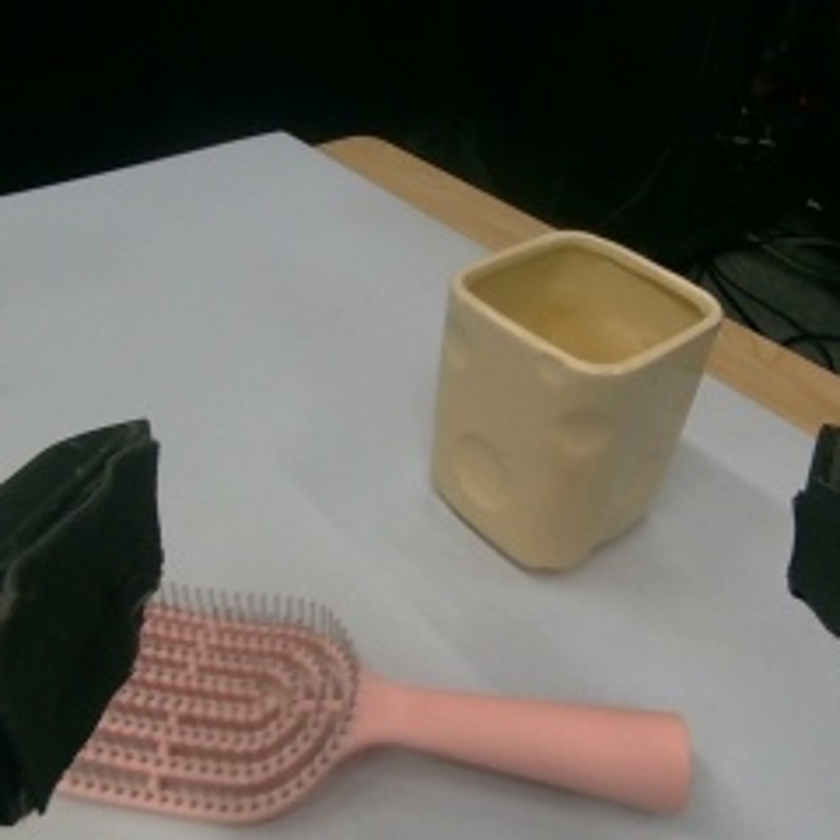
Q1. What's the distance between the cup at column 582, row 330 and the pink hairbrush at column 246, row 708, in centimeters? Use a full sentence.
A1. The real-world distance between the cup at column 582, row 330 and the pink hairbrush at column 246, row 708 is approximately 20.2 cm.

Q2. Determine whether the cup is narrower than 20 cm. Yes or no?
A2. yes

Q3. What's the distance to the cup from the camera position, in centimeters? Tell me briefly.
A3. The cup sits 32.8 cm from the camera.

